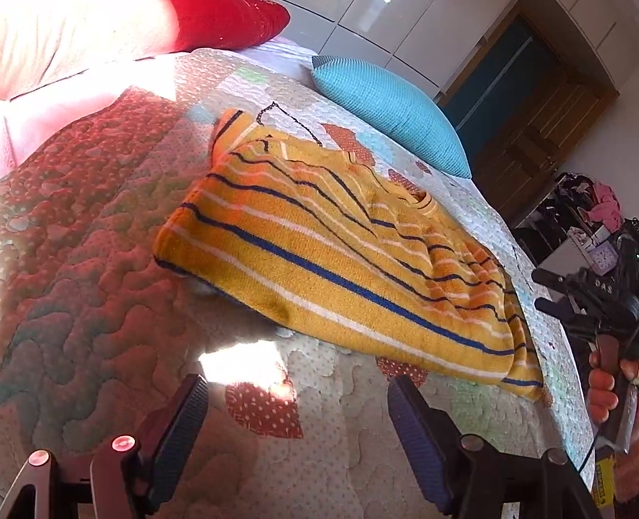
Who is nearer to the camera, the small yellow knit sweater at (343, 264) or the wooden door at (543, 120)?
the small yellow knit sweater
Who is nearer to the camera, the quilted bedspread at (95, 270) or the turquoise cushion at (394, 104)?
the quilted bedspread
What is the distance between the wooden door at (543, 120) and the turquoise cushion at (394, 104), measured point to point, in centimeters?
280.7 cm
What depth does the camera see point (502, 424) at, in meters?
0.235 m
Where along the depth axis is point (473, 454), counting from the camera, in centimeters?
6.5 cm
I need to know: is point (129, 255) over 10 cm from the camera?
yes
